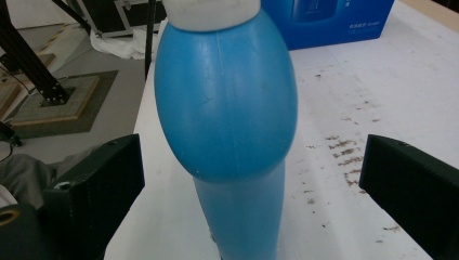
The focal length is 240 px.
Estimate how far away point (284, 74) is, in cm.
8.0
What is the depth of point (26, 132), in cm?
133.9
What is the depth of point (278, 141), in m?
0.082
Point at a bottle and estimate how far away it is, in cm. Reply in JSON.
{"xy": [230, 125], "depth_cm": 7.6}
